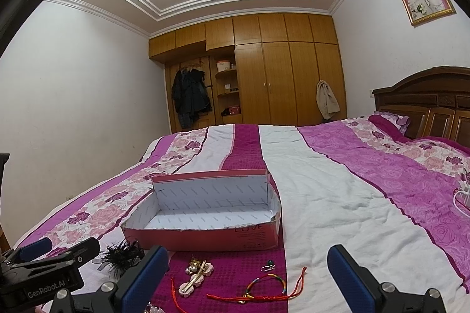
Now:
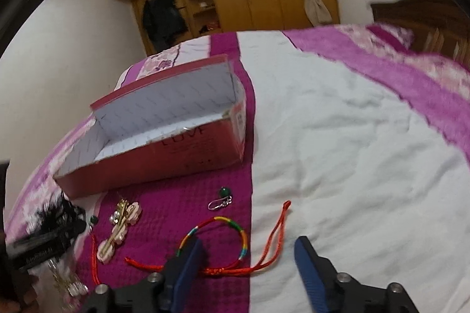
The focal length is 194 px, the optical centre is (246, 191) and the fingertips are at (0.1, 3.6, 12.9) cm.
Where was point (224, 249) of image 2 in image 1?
[273, 289]
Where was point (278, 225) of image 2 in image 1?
[301, 278]
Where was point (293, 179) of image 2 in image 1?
[308, 258]
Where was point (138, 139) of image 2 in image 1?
[193, 217]
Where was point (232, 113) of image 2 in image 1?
[276, 218]
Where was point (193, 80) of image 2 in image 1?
[240, 182]
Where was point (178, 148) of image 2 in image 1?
[243, 234]
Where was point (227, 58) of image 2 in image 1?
[266, 171]
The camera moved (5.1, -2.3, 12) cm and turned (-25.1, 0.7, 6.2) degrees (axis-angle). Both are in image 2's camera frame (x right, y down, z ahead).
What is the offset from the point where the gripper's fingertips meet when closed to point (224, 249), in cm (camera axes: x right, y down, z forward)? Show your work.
In image 1: (273, 289)
Lens distortion: too large to triangulate
Estimated depth ≈ 12.0 cm
Right of the camera = (x - centre x) × depth / focal length = (224 - 246) × 12.0 / 194 = -1.4 cm
Down from the camera = (y - centre y) × depth / focal length = (249 - 191) × 12.0 / 194 = 3.6 cm
From the fingertips = (right, down, depth) - fingertips = (-1.4, 3.6, 12.0) - (0.1, 3.6, 12.9) = (-1.5, 0.0, -0.9) cm
Would the fingertips close on that exact spot? yes
